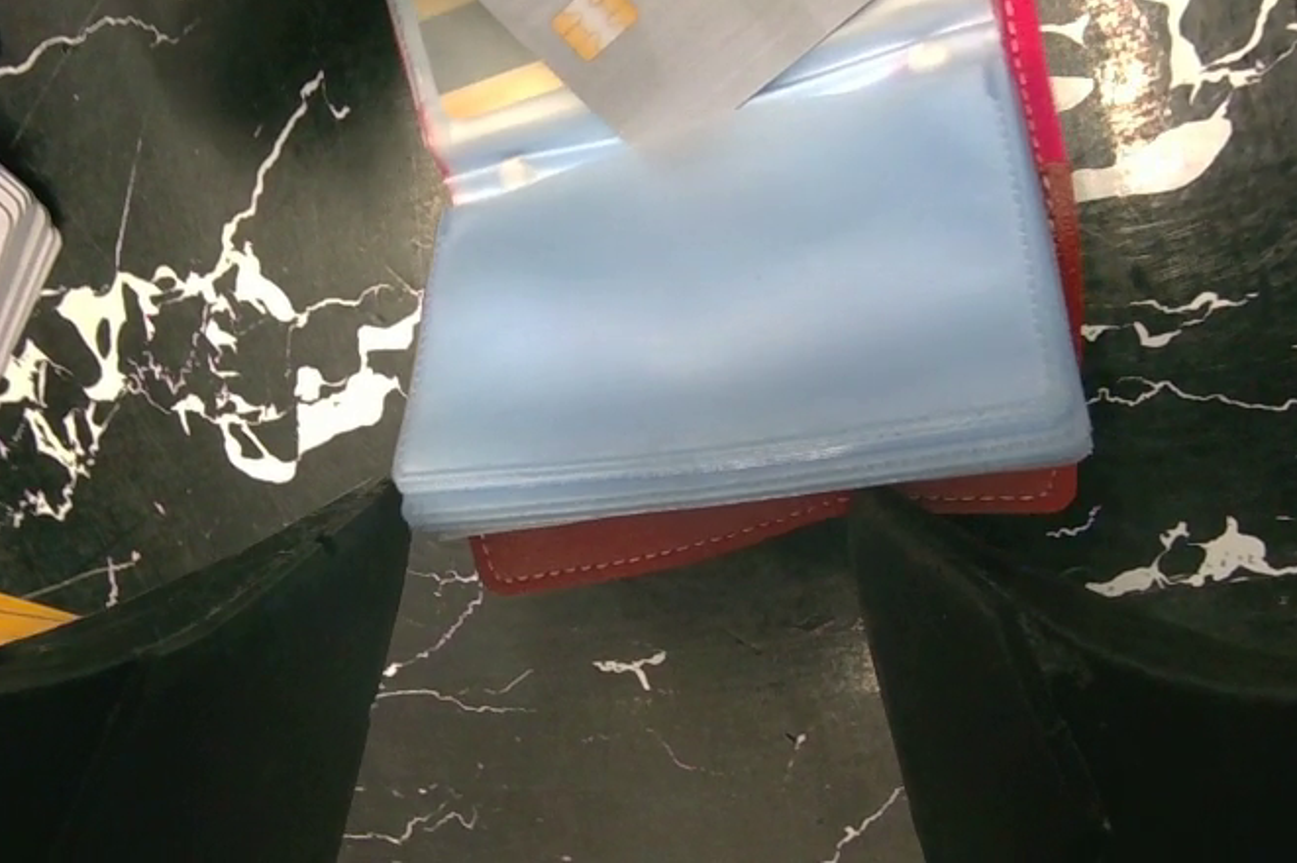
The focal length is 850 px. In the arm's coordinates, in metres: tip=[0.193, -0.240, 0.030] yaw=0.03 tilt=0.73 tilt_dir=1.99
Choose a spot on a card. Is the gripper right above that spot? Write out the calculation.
Card: pixel (668, 10)
Going straight down, the gripper lands at: (651, 475)
Offset right in the image ≈ 0.008 m
Offset up in the image ≈ 0.079 m
Image right, in the arm's axes = (cos(yaw), sin(yaw)) = (cos(0.03), sin(0.03)) = (1.000, 0.030)
Image up, in the arm's axes = (-sin(yaw), cos(yaw)) = (-0.030, 1.000)
Move = offset right × image right + offset up × image up = 0.008 × (1.000, 0.030) + 0.079 × (-0.030, 1.000) = (0.006, 0.079) m
Target = tip + move = (0.193, -0.240) + (0.006, 0.079) = (0.199, -0.161) m
Distance to move = √(0.006² + 0.079²) = 0.079 m
Lined up (within 0.02 m)? 0.079 ≥ 0.02, so no
